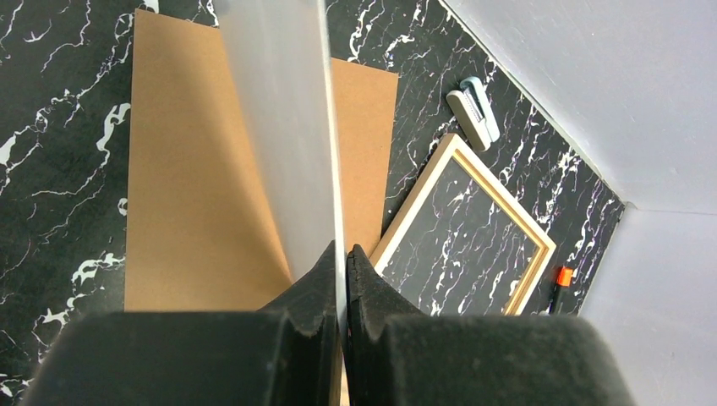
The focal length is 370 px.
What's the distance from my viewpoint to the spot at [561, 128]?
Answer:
About 66.5 cm
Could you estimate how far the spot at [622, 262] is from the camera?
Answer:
About 80.8 cm
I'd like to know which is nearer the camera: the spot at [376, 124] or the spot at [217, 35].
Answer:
The spot at [217, 35]
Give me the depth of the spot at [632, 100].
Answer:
About 53.6 cm
